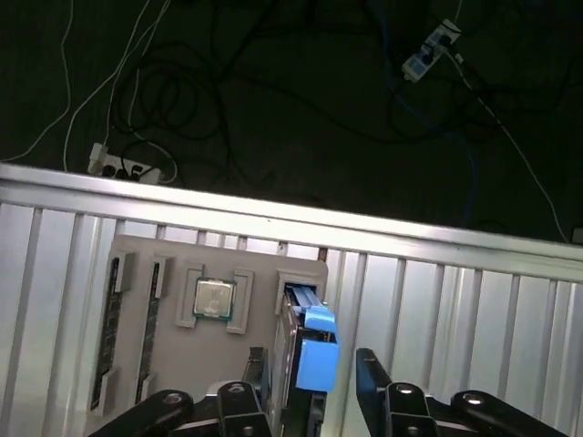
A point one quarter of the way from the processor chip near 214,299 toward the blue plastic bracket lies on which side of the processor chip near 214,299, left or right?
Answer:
right
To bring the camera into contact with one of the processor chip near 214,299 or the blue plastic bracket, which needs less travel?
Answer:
the blue plastic bracket
